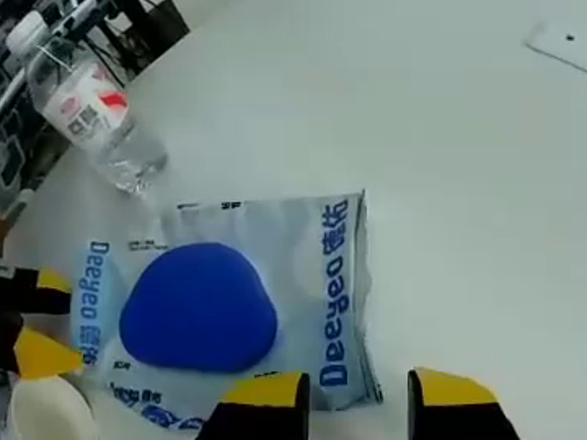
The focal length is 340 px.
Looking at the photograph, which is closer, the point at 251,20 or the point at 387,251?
the point at 387,251

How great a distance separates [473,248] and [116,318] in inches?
8.49

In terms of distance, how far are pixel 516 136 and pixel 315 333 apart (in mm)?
153

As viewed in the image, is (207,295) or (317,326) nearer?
(317,326)

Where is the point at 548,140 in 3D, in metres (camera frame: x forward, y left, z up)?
(0.152, -0.142, 0.046)

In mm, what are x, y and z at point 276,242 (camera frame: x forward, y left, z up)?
(174, 9, -11)

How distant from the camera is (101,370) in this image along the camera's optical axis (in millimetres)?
186

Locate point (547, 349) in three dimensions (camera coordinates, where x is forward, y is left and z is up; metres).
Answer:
(0.106, -0.102, -0.055)

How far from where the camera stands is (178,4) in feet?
4.876

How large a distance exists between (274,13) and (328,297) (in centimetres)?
37.1

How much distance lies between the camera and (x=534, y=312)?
0.117 m

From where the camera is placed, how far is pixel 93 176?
337 mm

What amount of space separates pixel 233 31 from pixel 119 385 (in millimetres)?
399

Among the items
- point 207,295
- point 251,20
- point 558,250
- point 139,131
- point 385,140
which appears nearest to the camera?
point 558,250

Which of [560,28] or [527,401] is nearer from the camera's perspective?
[527,401]

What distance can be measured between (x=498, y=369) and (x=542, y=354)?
0.81 inches

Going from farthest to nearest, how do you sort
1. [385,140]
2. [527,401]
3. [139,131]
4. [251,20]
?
[251,20]
[139,131]
[385,140]
[527,401]

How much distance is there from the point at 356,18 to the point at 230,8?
0.263 meters

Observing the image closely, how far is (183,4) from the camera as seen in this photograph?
150.2 centimetres

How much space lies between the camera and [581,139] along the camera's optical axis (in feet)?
0.468

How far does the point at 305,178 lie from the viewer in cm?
20.6

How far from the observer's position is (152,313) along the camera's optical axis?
186mm

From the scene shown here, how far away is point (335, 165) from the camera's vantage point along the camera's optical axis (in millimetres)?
202
